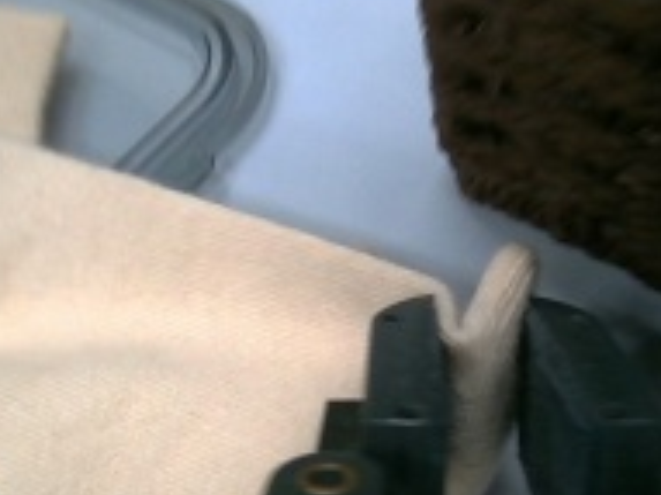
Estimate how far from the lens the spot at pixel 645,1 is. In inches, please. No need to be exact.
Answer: About 4 inches.
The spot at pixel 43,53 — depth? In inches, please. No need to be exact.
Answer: About 7 inches.
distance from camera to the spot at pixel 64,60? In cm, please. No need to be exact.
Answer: Maybe 18 centimeters.
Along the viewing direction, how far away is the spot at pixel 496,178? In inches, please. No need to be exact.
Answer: Roughly 5 inches.
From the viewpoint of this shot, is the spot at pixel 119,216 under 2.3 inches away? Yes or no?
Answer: no
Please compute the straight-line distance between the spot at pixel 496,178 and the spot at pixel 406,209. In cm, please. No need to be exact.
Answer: I'd say 2 centimeters.
